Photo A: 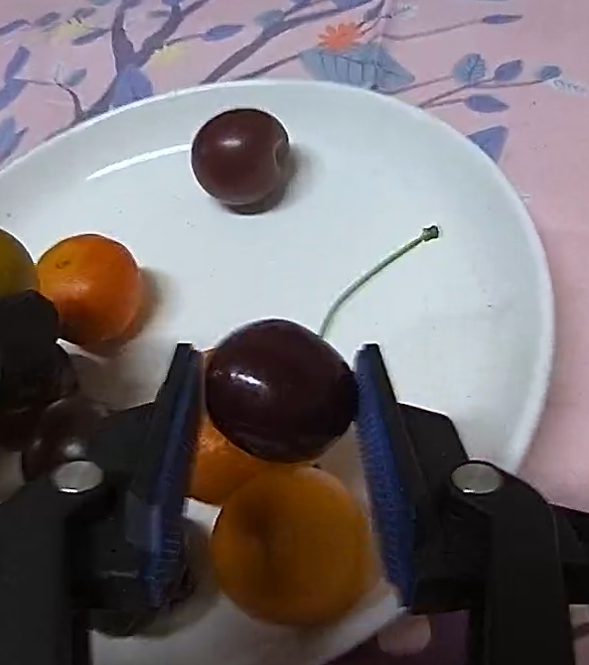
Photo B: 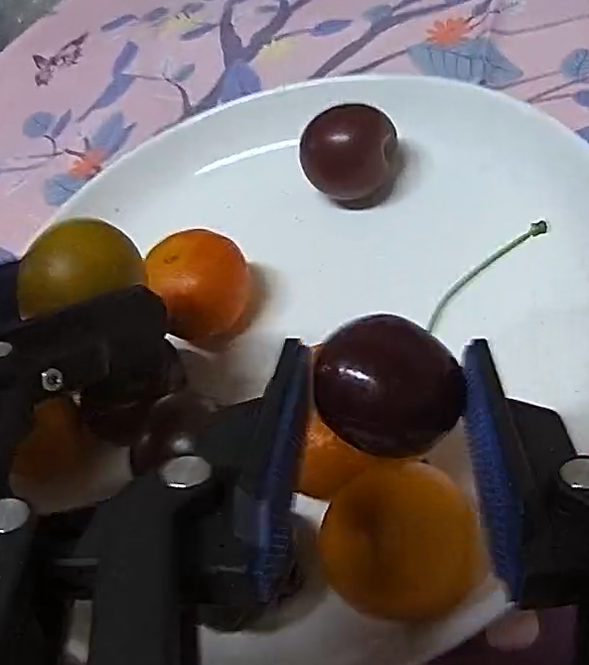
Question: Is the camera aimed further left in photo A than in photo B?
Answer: No

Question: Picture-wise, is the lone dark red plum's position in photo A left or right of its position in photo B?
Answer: Left

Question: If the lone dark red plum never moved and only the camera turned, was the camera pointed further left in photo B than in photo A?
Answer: Yes

